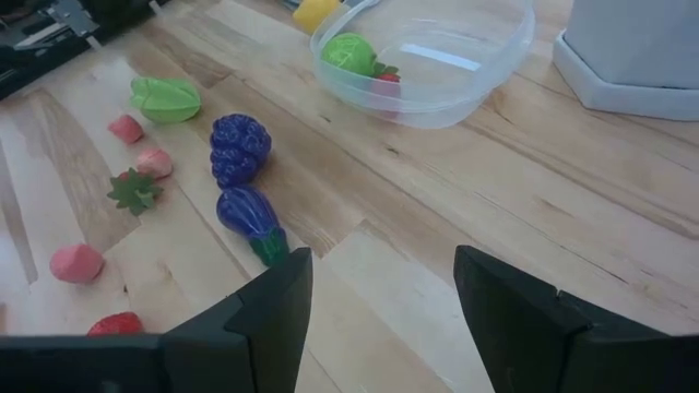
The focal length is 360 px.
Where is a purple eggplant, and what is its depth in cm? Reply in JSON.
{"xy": [244, 207], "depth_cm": 25.2}
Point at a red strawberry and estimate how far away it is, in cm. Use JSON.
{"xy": [120, 323], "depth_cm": 22.9}
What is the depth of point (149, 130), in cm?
38.2
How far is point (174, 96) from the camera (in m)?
0.36
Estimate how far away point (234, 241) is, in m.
0.27
